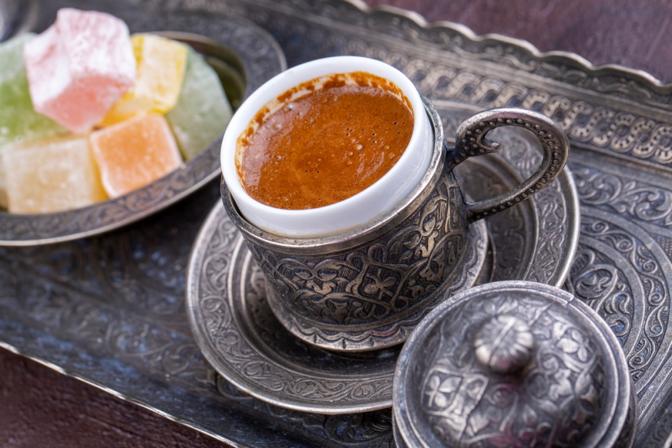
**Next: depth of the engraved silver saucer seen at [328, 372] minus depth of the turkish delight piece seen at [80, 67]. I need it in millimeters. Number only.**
-64

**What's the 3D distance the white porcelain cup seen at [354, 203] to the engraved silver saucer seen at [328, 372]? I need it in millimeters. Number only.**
57

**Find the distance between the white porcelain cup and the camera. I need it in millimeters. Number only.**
255

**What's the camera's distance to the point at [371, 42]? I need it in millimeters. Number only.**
379

